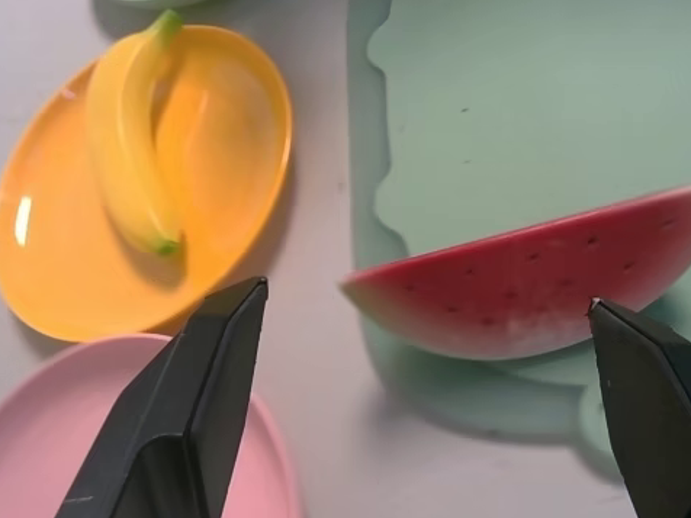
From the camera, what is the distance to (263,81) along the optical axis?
306mm

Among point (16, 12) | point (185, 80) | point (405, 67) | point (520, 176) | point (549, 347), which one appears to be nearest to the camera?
point (549, 347)

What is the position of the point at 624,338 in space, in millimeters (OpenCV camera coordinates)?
(53, 15, 104)

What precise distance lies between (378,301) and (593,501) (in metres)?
0.10

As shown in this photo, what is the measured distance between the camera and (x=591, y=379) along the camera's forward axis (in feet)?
0.63

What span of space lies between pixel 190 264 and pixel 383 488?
0.478ft

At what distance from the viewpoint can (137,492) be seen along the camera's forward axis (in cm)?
7.5

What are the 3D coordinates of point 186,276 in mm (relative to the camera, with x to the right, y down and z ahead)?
(-78, 9, 288)

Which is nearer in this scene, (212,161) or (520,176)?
(520,176)

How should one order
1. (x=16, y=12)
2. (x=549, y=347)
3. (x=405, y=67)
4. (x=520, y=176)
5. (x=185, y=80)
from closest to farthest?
(x=549, y=347), (x=520, y=176), (x=405, y=67), (x=185, y=80), (x=16, y=12)

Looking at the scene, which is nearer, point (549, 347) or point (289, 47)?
point (549, 347)

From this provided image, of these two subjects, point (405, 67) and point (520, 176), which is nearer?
point (520, 176)

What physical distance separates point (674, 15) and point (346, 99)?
0.495ft

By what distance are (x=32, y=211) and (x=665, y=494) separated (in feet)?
1.19

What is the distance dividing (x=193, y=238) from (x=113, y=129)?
0.232ft

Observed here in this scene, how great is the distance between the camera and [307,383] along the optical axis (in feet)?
0.80

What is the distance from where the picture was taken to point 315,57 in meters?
0.32

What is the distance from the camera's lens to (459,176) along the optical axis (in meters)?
0.24

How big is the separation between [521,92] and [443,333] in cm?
12.3

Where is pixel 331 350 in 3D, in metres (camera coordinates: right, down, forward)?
(-0.006, 0.039, 0.244)

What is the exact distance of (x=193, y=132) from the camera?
1.067 ft

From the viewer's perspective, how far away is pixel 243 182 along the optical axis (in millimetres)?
296

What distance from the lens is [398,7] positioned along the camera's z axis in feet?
0.98
